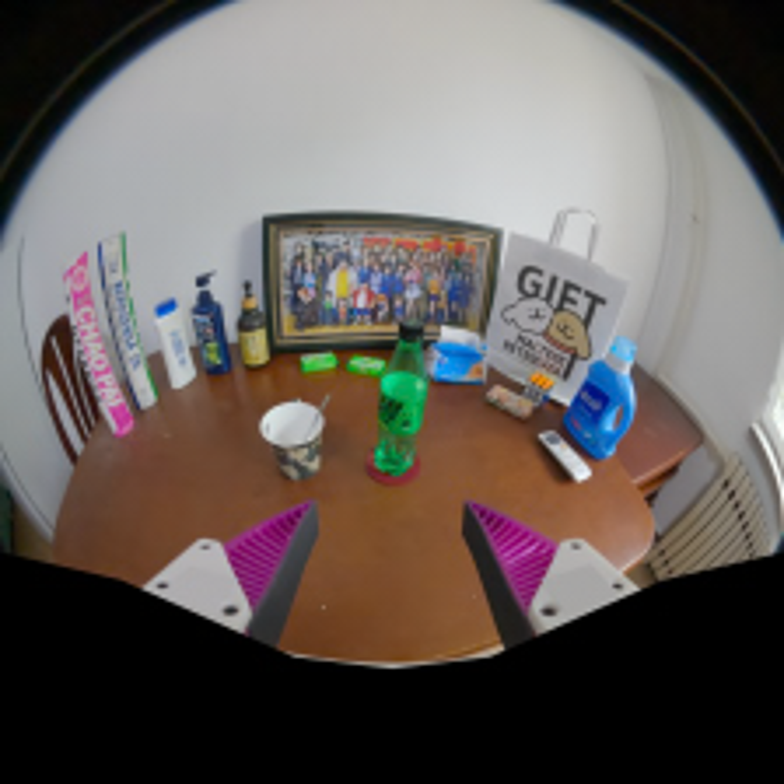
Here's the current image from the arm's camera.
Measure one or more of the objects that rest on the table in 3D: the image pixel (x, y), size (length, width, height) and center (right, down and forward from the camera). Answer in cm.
paper cup: [295, 432], [9.7, 9.4, 9.3], [-15.0, 8.1, 45.5] cm

